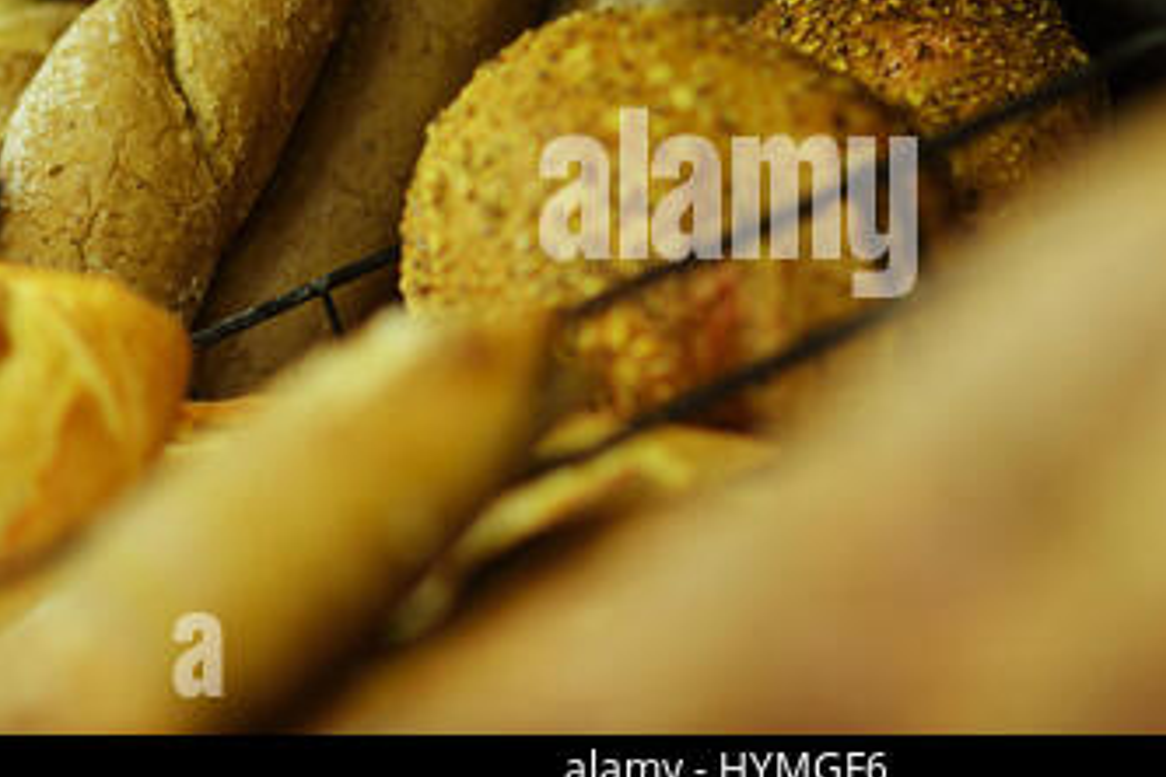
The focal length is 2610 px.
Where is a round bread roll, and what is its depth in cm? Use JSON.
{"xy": [590, 96], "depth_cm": 54.9}
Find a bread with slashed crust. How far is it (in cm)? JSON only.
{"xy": [173, 110], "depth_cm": 81.2}
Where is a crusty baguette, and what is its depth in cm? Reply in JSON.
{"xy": [411, 47], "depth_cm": 87.3}
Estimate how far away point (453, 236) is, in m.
0.557
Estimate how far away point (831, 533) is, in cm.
39.4
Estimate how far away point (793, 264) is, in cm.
53.2
